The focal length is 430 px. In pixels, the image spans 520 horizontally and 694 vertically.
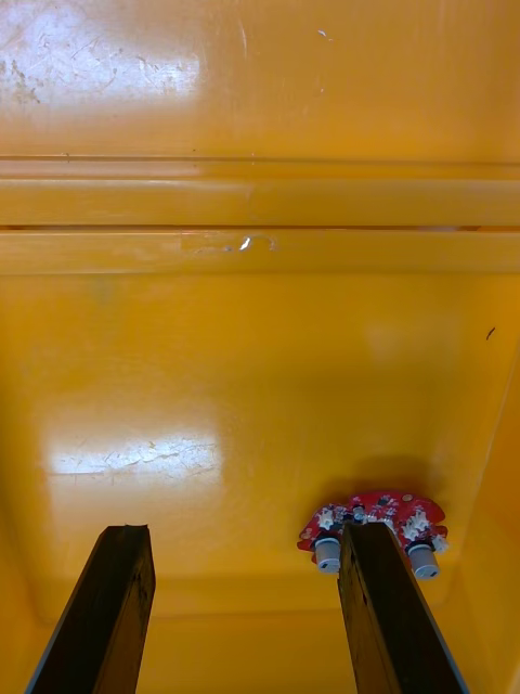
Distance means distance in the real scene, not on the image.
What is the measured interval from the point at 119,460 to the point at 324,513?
12.7 centimetres

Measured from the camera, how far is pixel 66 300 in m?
0.212

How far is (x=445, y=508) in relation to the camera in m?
0.278

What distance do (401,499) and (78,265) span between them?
0.732 feet

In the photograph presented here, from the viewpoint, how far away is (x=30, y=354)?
222 mm

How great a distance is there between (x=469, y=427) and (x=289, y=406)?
0.365ft

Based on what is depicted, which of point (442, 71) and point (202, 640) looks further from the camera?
point (202, 640)

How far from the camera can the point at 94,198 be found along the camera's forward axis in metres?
0.134

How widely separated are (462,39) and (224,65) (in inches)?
3.95

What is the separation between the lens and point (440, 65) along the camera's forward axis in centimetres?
18.0

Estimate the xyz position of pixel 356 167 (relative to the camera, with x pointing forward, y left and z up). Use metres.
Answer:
(0.193, -0.049, 0.077)

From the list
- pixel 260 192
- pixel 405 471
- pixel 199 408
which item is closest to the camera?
pixel 260 192

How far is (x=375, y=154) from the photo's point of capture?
192 mm

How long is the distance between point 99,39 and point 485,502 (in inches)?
12.82

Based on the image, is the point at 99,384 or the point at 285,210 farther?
the point at 99,384

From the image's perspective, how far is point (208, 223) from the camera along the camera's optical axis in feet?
0.458

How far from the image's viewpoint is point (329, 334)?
22.6cm

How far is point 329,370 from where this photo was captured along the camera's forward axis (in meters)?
0.235

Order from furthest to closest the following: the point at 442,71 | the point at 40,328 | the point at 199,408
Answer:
the point at 199,408, the point at 40,328, the point at 442,71

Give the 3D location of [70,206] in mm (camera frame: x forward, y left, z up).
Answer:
(135, 57, 41)

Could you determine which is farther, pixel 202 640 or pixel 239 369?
pixel 202 640

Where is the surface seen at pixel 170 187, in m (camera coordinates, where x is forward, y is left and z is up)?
(0.135, 0.025, 0.047)
